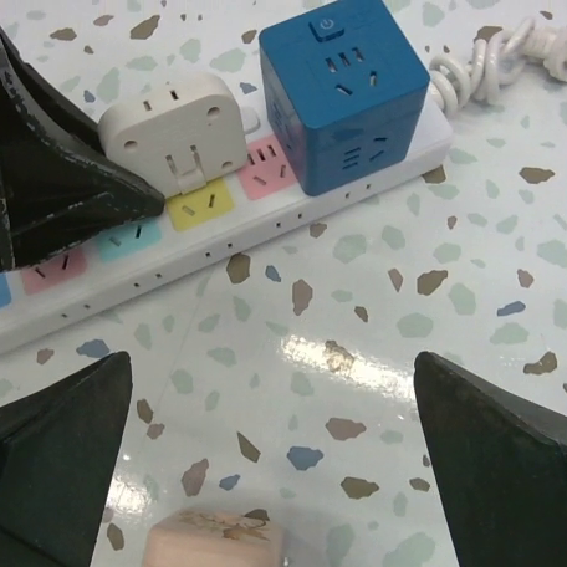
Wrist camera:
Operator: Moving a pointer rightward across the image, is the blue cube seen at (345,75) reached after the white power strip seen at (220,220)?
Robot: yes
Operator: Measuring horizontal pixel position from the image's left edge, is the white power strip nearer to that edge than the blue cube seen at (345,75)?
Robot: yes
Operator: Stitching this image onto the right end of a panorama, would the white adapter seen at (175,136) sit nearer the stitch line than the far edge?
Robot: yes
Operator: In pixel coordinates where y counts downward from the top row, which of the blue cube seen at (345,75) or the white power strip has the larger y value?
Robot: the white power strip
Operator: Is the gripper's left side, from the camera's view, the side facing the white adapter?
Robot: yes
